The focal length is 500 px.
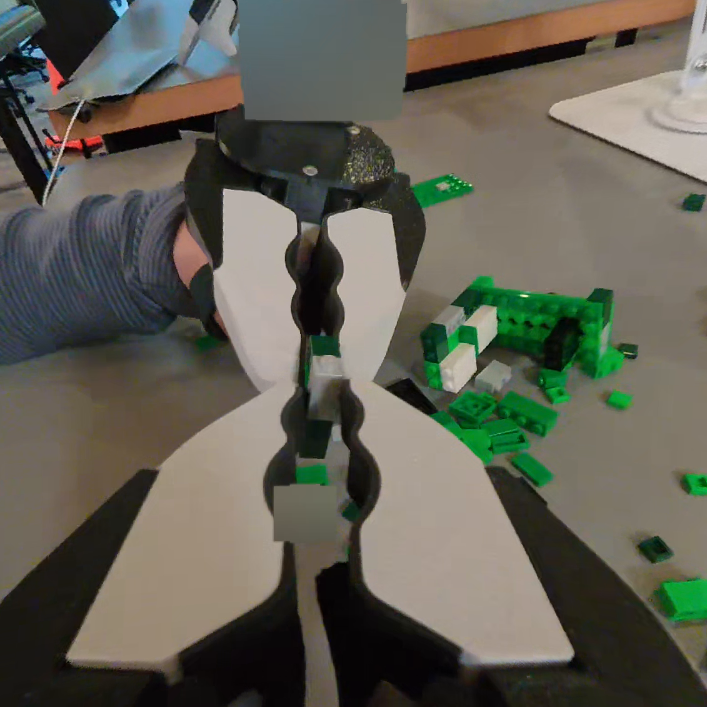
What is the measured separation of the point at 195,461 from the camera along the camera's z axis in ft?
0.305

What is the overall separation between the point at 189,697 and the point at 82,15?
1.228 meters

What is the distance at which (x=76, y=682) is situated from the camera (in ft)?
0.178

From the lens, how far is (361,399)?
11.5 centimetres

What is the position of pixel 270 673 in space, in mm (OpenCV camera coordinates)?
(-29, 111, 157)

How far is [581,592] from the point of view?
70 millimetres

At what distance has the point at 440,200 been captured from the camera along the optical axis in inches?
16.34

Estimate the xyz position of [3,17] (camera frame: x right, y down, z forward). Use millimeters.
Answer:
(-347, -321, 528)

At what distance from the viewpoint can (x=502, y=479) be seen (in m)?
0.092

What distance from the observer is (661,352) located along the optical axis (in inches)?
10.33

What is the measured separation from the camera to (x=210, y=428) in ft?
0.337

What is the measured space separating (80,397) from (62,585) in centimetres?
24.4

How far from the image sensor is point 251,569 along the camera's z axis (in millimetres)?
71

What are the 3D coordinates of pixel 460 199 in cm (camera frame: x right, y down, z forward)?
(8.0, -11.3, 41.5)
